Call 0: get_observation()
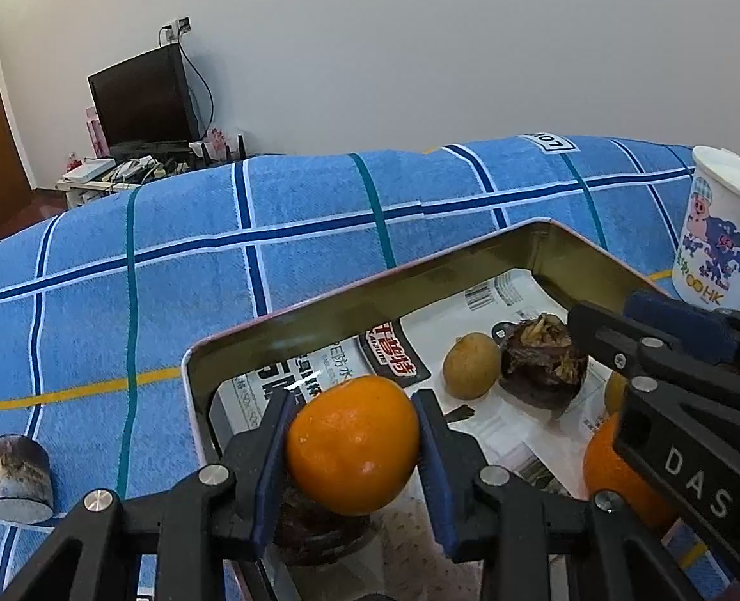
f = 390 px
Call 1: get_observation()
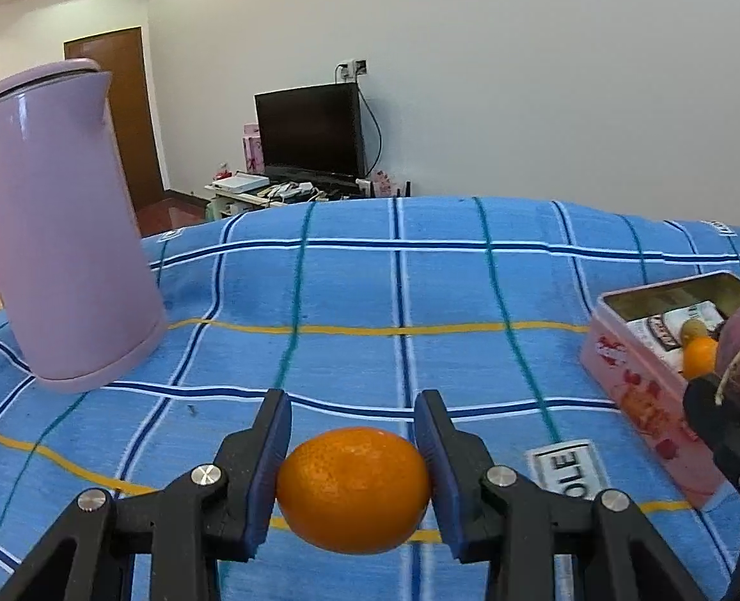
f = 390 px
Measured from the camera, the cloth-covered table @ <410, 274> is 310 mm away.
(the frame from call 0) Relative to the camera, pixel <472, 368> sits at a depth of 159 mm.
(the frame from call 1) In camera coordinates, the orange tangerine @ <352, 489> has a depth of 82 mm.
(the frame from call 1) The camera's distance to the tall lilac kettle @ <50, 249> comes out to 192 mm.
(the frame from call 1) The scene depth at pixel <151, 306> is 281 mm.
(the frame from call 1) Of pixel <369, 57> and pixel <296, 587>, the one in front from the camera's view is pixel <296, 587>.
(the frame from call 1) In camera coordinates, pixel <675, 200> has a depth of 938 mm.
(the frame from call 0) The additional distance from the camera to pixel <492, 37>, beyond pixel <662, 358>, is 791 mm.
